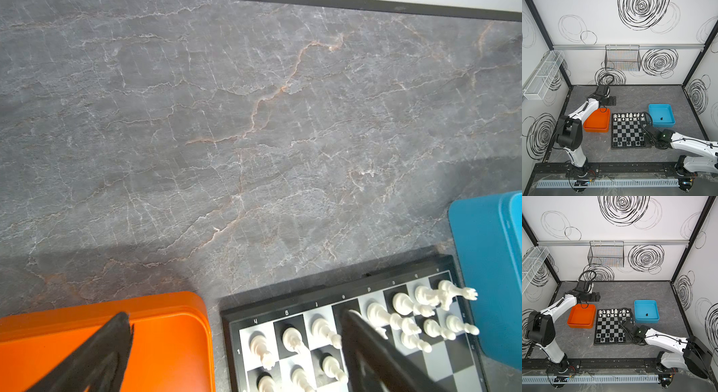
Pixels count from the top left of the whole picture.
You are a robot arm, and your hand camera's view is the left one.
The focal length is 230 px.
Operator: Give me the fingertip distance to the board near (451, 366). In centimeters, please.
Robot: Distance is 30.1 centimeters.
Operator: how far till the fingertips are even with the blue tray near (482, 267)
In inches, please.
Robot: 5.3 inches forward.
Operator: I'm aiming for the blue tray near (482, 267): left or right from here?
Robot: The answer is right.
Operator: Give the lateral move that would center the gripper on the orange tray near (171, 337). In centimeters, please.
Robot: 5.8 centimeters to the left, roughly.
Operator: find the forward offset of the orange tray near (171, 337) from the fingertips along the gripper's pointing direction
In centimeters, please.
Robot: Around 6.8 centimeters to go.
